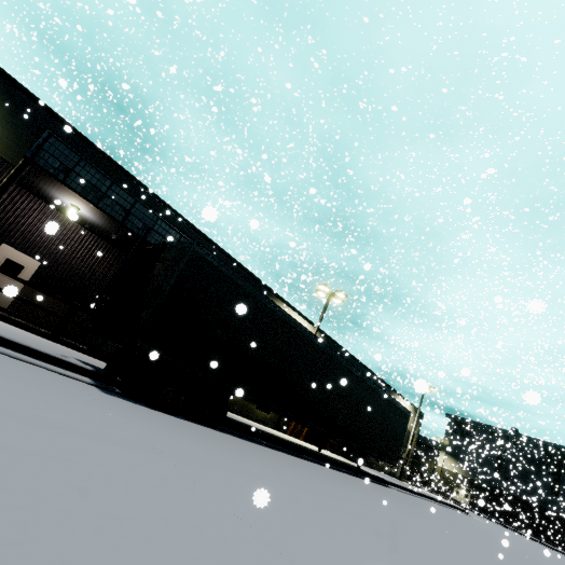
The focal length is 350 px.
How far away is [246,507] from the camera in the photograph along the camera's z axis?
3.34 metres

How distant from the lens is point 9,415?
124 inches

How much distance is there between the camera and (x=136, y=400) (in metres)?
8.21

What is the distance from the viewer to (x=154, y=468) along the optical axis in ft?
11.0

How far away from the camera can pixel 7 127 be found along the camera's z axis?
13907 millimetres

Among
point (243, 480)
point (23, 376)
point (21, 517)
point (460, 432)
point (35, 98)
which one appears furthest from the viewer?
point (460, 432)

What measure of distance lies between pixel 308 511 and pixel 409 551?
157 centimetres

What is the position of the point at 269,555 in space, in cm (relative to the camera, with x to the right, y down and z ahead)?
(-9, 196, 237)

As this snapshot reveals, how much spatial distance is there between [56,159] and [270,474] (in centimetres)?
1533

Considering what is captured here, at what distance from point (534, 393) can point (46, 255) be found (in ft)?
61.7

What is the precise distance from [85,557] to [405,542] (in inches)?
200

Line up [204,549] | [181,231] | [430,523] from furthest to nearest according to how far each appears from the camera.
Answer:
1. [181,231]
2. [430,523]
3. [204,549]

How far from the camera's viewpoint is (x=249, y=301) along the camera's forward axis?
979cm

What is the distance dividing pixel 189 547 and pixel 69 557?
2.52 ft

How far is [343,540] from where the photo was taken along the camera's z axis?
141 inches

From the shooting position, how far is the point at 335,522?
428 cm

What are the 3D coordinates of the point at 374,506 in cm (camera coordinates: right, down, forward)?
(213, 513, 748)

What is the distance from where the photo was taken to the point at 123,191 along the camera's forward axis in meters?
16.8

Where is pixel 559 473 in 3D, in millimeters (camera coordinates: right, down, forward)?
(47927, 33226, 54786)

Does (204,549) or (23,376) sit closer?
(204,549)

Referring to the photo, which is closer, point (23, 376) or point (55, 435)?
point (55, 435)

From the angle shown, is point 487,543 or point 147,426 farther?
point 487,543

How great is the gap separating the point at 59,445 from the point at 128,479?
2.15 feet
